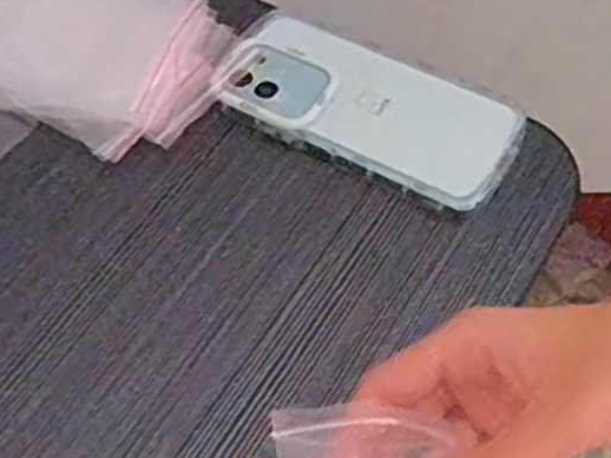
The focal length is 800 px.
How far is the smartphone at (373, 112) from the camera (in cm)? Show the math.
Edges: (232, 53), (506, 168)
Actual span parallel to the image plane ≈ 16.5 cm
Span in the image = sqrt((506 - 232)^2 + (168 - 53)^2) = 297 px
Distance = focal length * actual span / span in the image = 800 * 16.5 / 297 = 44.4 cm
